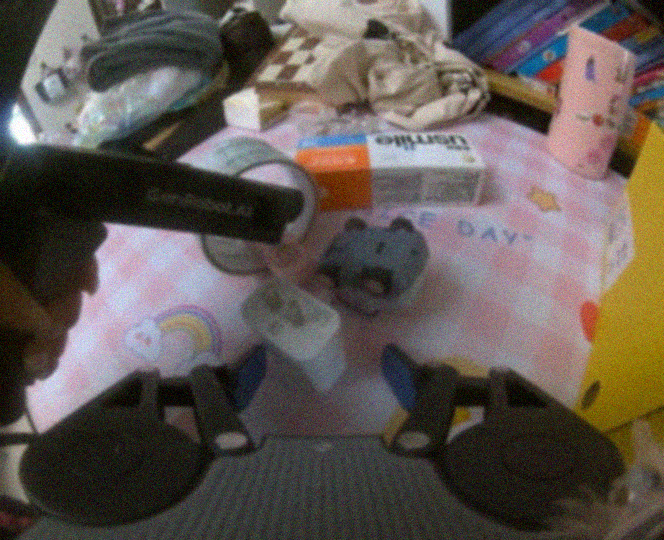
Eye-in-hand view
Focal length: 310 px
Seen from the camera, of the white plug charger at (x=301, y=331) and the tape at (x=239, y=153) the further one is the tape.
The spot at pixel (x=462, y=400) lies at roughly 3.2 inches from the camera.
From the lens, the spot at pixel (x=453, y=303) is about 7.0 inches away.
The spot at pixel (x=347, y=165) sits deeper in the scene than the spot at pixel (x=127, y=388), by 5.5 inches.
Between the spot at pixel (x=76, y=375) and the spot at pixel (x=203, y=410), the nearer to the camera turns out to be the spot at pixel (x=203, y=410).
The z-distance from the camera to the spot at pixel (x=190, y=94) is 14.8 inches.
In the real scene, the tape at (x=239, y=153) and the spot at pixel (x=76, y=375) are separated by 8.3 inches, point to point.
